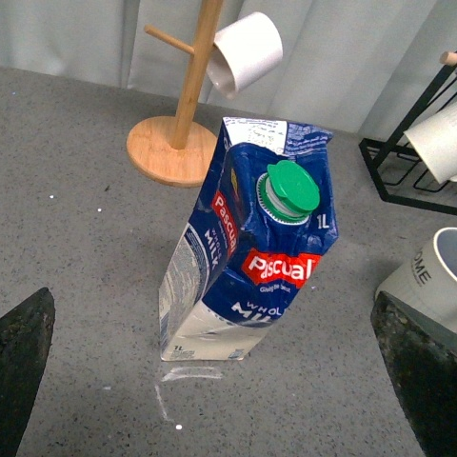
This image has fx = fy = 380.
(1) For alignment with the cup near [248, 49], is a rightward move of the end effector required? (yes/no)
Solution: yes
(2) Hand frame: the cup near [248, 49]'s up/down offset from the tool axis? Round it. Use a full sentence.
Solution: Measured in the wrist cam image, the cup near [248, 49]'s vertical distance from the end effector's aim line is 0.04 meters up.
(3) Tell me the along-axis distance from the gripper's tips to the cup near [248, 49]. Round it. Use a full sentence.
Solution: The forward offset of the cup near [248, 49] from the gripper's fingertips along the tool axis is 0.36 meters.
